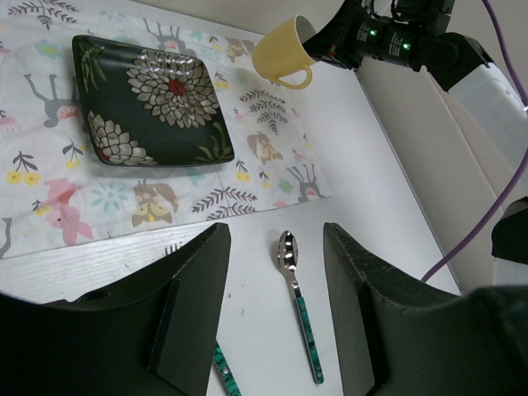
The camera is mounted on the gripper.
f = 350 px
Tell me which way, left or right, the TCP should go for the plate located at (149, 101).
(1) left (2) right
(1) left
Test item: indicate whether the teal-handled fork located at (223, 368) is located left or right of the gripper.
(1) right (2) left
(2) left
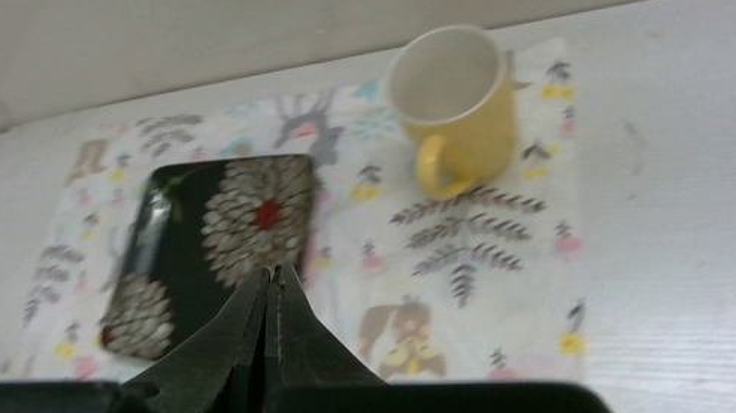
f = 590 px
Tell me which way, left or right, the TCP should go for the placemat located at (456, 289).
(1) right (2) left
(1) right
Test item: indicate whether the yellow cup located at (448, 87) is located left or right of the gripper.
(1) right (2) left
(1) right
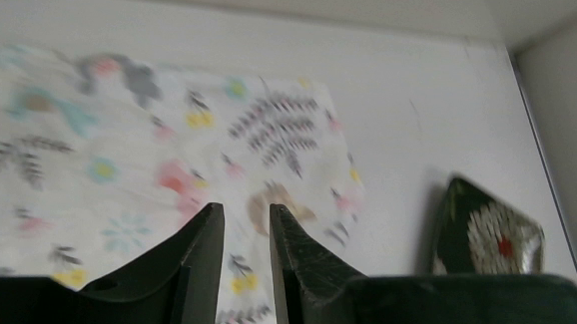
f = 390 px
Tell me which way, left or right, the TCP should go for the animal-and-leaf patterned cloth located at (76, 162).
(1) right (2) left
(2) left
